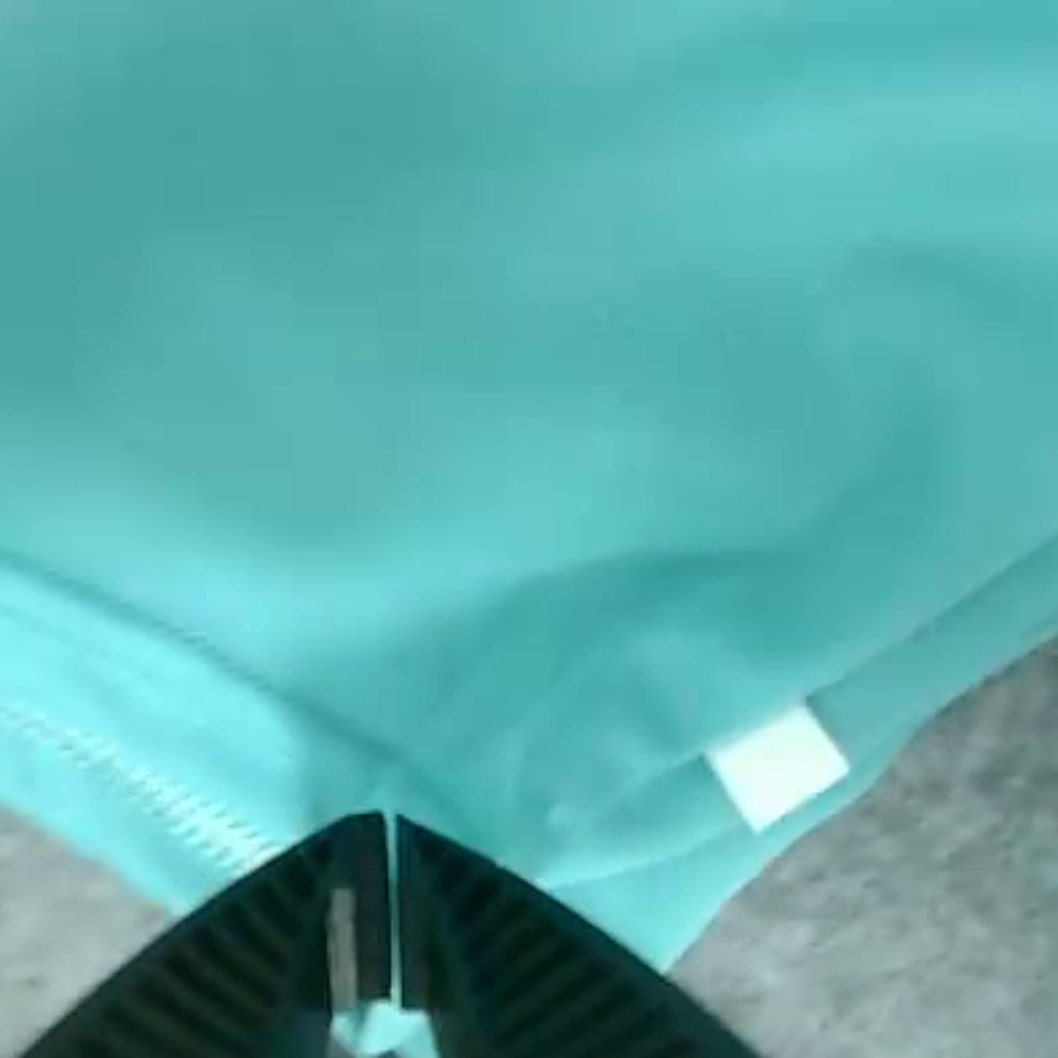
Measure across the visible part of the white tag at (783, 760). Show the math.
Actual size ≈ 1.4 cm
Endpoints: (729, 794), (827, 733)
Size in the image = √((827 - 729)² + (794 - 733)²) = 115 px
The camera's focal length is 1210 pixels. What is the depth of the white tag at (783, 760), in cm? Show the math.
Distance from the camera = focal length · actual size / size in the image = 1210 · 1.4 / 115 = 14.7 cm
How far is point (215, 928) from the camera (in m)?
0.110
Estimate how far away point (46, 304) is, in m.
0.137
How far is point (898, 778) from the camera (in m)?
0.175
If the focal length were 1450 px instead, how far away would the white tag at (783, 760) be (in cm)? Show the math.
Distance from the camera = focal length · actual size / size in the image = 1450 · 1.4 / 115 = 17.7 cm
